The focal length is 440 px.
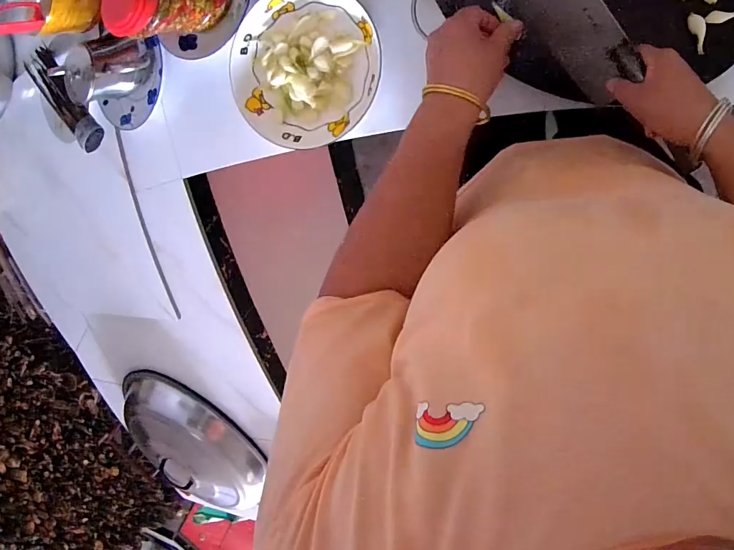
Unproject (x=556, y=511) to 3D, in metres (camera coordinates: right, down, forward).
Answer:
(0.069, 0.096, 0.144)

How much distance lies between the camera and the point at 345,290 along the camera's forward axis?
36.9cm

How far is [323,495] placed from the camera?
0.196 metres

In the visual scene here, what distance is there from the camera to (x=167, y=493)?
7.283ft

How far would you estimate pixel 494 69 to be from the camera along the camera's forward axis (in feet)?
1.121

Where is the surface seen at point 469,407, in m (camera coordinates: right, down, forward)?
(0.044, 0.060, 0.188)

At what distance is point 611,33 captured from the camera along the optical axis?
29.4 cm

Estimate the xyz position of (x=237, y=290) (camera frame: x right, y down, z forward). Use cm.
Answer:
(-24.2, 2.9, 79.3)

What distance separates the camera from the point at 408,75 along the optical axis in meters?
0.490

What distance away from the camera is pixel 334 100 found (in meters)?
0.502

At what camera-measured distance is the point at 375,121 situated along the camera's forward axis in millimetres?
518

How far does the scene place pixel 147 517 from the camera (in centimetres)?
233.6
